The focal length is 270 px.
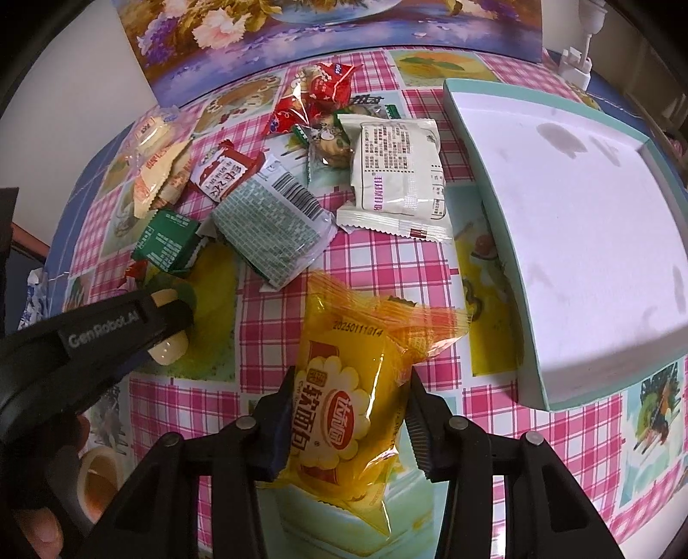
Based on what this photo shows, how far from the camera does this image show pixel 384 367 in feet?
0.281

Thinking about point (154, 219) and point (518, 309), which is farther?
point (154, 219)

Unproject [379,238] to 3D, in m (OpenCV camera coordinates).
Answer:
(0.018, -0.037, 0.148)

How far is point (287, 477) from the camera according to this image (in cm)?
8.6

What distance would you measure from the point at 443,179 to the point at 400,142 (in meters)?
0.032

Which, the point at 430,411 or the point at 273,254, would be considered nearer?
the point at 430,411

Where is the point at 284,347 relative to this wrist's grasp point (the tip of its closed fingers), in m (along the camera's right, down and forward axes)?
(-0.037, -0.012, 0.013)

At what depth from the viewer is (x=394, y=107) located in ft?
0.543

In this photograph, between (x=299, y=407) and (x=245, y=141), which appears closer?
(x=299, y=407)

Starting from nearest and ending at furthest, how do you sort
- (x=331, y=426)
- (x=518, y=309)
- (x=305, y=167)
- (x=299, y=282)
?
(x=331, y=426) < (x=518, y=309) < (x=299, y=282) < (x=305, y=167)

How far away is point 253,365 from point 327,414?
0.077 metres

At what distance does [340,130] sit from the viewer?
0.152 m

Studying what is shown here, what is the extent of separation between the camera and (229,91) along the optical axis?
0.245 m

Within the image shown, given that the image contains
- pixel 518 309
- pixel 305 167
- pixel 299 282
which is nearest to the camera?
pixel 518 309

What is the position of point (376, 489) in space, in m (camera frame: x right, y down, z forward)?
(0.011, 0.076, 0.088)

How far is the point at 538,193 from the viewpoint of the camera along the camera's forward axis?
13.4cm

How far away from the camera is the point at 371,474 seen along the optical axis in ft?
0.274

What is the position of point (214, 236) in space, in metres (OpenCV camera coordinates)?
(-0.085, -0.042, 0.149)

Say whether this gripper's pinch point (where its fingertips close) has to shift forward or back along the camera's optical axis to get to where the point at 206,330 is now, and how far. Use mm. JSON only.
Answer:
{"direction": "forward", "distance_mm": 26}

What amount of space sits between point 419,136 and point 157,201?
0.596 feet

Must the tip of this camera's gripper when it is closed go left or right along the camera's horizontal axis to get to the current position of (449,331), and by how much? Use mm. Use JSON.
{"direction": "right", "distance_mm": 38}

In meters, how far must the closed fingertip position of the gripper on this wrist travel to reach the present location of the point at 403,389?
0.040

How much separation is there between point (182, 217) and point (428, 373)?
0.616 feet

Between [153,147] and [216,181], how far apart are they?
0.185 metres

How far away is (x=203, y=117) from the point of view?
0.781 ft

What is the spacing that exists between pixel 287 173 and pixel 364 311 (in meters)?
0.091

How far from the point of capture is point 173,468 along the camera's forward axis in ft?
0.164
